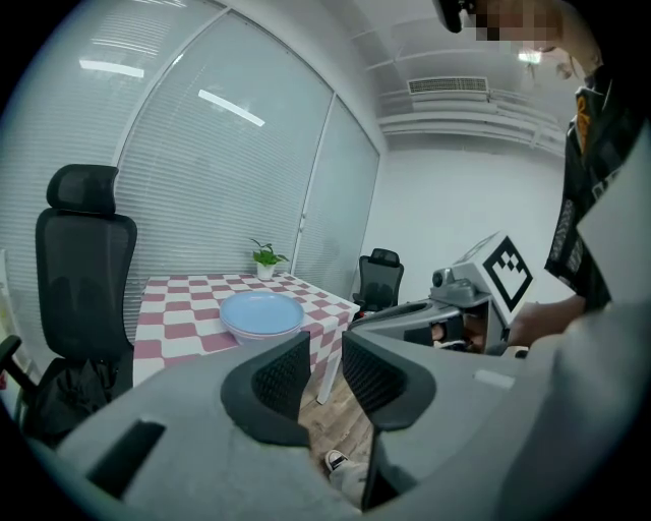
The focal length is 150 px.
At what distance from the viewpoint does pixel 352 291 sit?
209.9cm

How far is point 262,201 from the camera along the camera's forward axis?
86.6cm

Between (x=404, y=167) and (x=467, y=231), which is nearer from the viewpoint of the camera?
(x=467, y=231)

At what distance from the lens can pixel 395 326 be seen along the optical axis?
4.85 inches

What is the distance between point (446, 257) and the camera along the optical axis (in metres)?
1.544

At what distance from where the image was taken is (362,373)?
8.4cm

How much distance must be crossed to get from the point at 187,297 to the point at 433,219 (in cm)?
227.2

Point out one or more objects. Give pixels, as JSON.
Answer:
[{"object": "shoe", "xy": [334, 462]}]

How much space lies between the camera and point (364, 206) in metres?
1.848

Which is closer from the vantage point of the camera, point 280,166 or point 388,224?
point 280,166

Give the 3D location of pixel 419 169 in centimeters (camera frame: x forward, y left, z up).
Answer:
(173.4, -128.0, 120.6)

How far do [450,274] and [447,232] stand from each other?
6.370 ft

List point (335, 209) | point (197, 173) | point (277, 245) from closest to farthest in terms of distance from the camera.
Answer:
point (197, 173) < point (277, 245) < point (335, 209)

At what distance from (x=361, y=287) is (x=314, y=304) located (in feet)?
3.456

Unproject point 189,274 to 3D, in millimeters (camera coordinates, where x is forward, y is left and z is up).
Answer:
(629, 691, -85)

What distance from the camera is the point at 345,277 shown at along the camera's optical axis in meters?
1.866

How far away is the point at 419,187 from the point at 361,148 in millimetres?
912

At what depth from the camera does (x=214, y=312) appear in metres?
0.414
